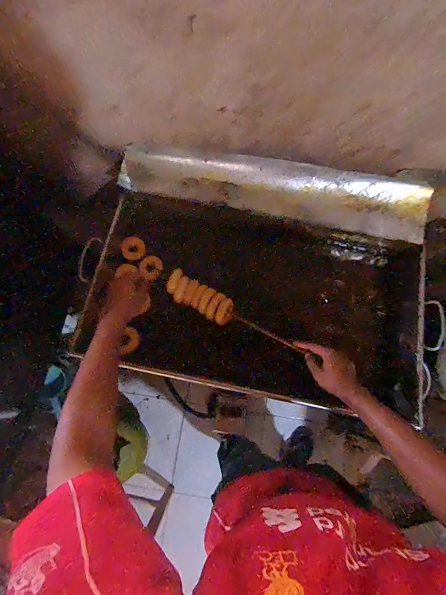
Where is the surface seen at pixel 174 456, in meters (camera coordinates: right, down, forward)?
(-0.234, 0.756, 1.424)

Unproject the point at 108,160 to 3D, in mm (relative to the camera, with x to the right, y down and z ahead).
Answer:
(-301, -358, 760)

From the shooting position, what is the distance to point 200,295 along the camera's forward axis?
0.797 m

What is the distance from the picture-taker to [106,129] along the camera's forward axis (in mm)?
718

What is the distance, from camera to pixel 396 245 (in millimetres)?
807

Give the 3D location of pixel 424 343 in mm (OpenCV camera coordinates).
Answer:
(490, 112, 727)

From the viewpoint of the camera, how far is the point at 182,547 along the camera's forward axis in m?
1.254

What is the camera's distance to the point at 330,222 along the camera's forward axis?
2.769 ft

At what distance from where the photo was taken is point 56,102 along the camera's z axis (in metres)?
0.655

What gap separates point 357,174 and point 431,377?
0.573 meters

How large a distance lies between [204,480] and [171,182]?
1.330 m

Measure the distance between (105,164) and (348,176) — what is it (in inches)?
24.93

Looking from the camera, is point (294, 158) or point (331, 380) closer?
point (331, 380)

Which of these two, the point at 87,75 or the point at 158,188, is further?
the point at 158,188

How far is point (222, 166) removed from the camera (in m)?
0.795

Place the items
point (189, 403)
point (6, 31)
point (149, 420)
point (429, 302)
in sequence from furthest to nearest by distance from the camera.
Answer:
1. point (149, 420)
2. point (189, 403)
3. point (429, 302)
4. point (6, 31)

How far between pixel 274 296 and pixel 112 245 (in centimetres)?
46.5

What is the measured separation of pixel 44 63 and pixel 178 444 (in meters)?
1.480

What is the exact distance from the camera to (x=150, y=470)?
4.289 ft

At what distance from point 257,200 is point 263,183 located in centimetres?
4.8

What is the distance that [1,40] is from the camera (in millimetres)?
563

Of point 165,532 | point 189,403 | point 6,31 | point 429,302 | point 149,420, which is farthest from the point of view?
point 149,420

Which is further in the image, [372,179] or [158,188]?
[158,188]
